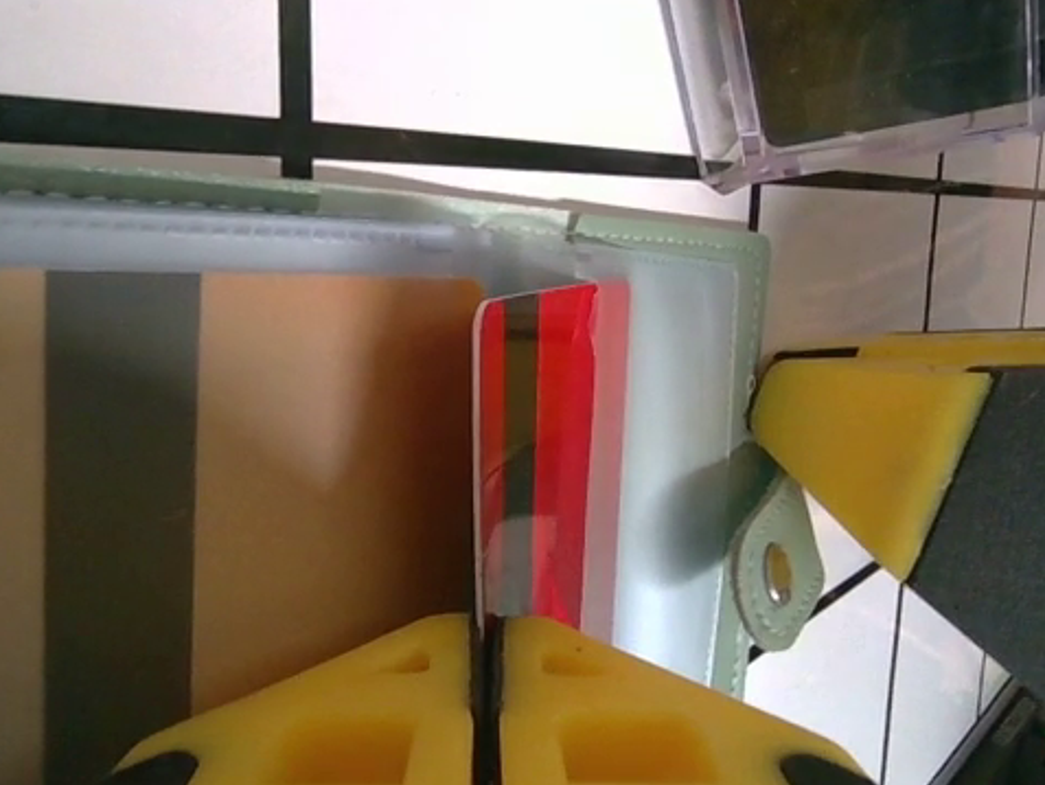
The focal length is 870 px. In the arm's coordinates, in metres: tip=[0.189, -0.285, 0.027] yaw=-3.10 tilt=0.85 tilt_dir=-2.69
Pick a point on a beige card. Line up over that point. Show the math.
Beige card: pixel (307, 468)
Going straight down, the gripper lands at: (423, 627)
Error right in the picture ≈ -0.015 m
Error up in the picture ≈ 0.023 m
Picture right, in the arm's axes = (cos(yaw), sin(yaw)) = (cos(-3.10), sin(-3.10)) = (-0.999, -0.042)
Picture up, in the arm's axes = (-sin(yaw), cos(yaw)) = (0.042, -0.999)
Move = error right × picture right + error up × picture up = -0.015 × (-0.999, -0.042) + 0.023 × (0.042, -0.999) = (0.016, -0.022) m
Target = tip + move = (0.189, -0.285) + (0.016, -0.022) = (0.205, -0.307) m
Distance to move = √(0.016² + (-0.022)²) = 0.027 m
Lined up before the move (within 0.02 m)? 0.027 ≥ 0.02, so no
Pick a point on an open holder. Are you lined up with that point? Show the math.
Open holder: pixel (669, 387)
Going straight down, the gripper lands at: (423, 627)
Error right in the picture ≈ 0.059 m
Error up in the picture ≈ 0.019 m
Picture right, in the arm's axes = (cos(yaw), sin(yaw)) = (cos(-3.10), sin(-3.10)) = (-0.999, -0.042)
Picture up, in the arm's axes = (-sin(yaw), cos(yaw)) = (0.042, -0.999)
Move = error right × picture right + error up × picture up = 0.059 × (-0.999, -0.042) + 0.019 × (0.042, -0.999) = (-0.058, -0.021) m
Target = tip + move = (0.189, -0.285) + (-0.058, -0.021) = (0.131, -0.306) m
Distance to move = √((-0.058)² + (-0.021)²) = 0.062 m
Lined up (within 0.02 m)? 0.062 ≥ 0.02, so no
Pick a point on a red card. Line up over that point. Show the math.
Red card: pixel (548, 448)
Going straight down, the gripper lands at: (423, 627)
Error right in the picture ≈ 0.020 m
Error up in the picture ≈ 0.018 m
Picture right, in the arm's axes = (cos(yaw), sin(yaw)) = (cos(-3.10), sin(-3.10)) = (-0.999, -0.042)
Picture up, in the arm's axes = (-sin(yaw), cos(yaw)) = (0.042, -0.999)
Move = error right × picture right + error up × picture up = 0.020 × (-0.999, -0.042) + 0.018 × (0.042, -0.999) = (-0.019, -0.019) m
Target = tip + move = (0.189, -0.285) + (-0.019, -0.019) = (0.170, -0.304) m
Distance to move = √((-0.019)² + (-0.019)²) = 0.027 m
Lined up before the move (within 0.02 m)? 0.027 ≥ 0.02, so no
